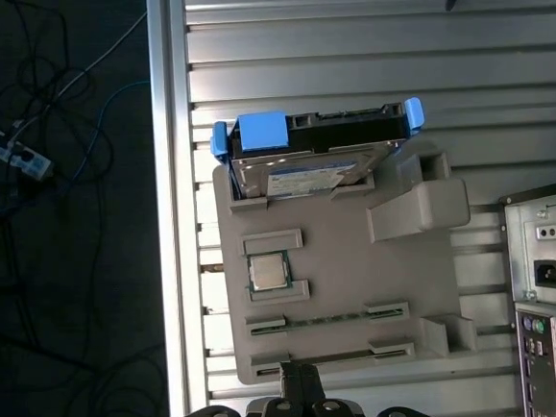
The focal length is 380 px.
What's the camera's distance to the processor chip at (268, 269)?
Looks like 34.5 cm.
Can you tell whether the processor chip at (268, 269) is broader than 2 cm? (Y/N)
Y
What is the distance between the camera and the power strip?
Its depth is about 113.7 cm.
